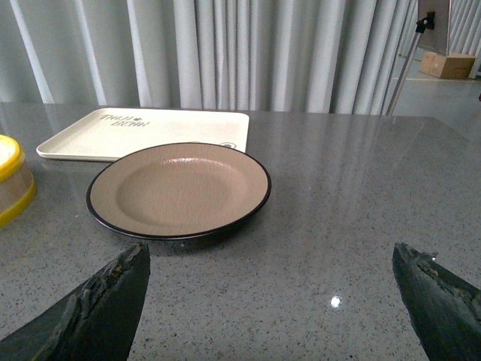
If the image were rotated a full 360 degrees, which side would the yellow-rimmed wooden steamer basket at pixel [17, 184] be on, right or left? left
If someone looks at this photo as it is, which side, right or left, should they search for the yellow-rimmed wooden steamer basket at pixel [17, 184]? left
